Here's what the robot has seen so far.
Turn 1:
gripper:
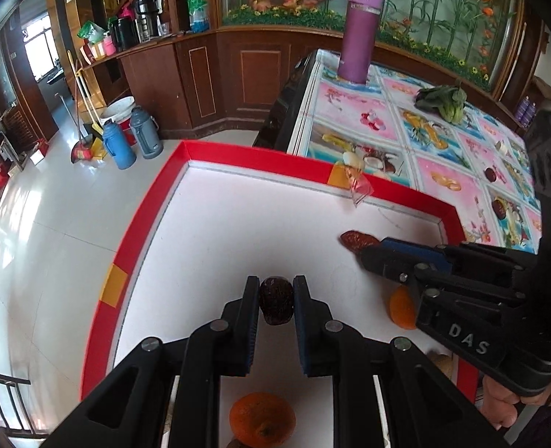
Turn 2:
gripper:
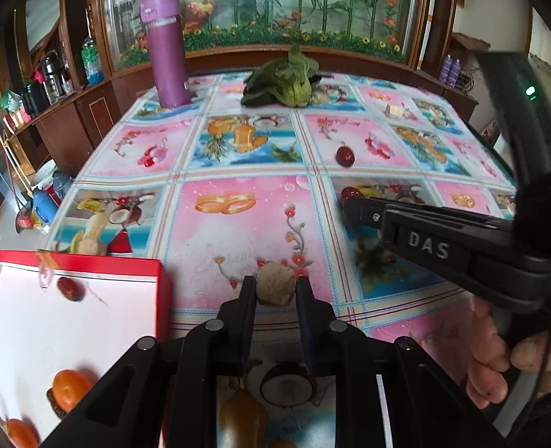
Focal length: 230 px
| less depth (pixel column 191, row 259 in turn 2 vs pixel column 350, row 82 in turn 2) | pixel column 191, row 259 in turn 2 |
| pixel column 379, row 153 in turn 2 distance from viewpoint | 26 centimeters |
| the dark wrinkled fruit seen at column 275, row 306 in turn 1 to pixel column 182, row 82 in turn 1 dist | 137 centimeters |
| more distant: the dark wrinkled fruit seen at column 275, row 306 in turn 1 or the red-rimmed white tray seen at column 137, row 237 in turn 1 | the red-rimmed white tray |
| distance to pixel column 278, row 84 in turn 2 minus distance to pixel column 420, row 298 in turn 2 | 15 centimeters |
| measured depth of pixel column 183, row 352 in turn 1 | 7 centimeters |
